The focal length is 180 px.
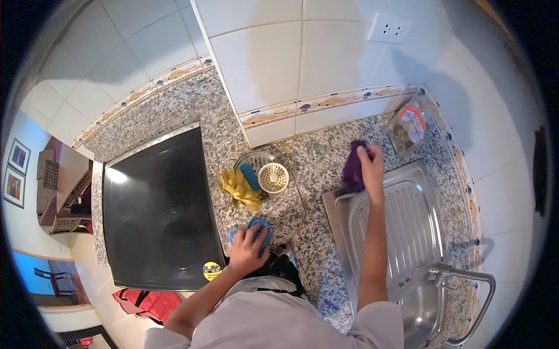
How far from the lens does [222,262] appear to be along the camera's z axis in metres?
0.480

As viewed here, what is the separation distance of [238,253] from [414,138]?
24.51 inches

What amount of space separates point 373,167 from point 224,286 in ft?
1.483

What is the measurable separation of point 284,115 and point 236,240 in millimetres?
342

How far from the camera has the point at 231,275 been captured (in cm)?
37.6

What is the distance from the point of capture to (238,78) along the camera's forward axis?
28.8 cm

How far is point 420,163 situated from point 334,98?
0.433 metres

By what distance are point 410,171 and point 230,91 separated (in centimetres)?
62.3

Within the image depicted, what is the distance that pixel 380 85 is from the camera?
0.403 metres

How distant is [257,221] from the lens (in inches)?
18.41

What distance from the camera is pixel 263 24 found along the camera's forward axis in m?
0.196

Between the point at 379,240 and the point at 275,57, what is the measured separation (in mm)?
428

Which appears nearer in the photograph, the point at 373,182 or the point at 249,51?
the point at 249,51

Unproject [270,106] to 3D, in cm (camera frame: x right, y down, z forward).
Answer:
(-0.9, -14.9, 38.9)

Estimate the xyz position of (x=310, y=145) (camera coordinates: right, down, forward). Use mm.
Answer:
(114, -81, 548)

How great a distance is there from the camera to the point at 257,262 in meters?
0.410

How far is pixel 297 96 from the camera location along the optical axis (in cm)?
37.9

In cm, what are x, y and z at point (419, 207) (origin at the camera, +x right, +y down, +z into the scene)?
(51.0, 12.5, 46.6)

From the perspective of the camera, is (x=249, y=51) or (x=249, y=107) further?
(x=249, y=107)

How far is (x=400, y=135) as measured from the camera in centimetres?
47.7
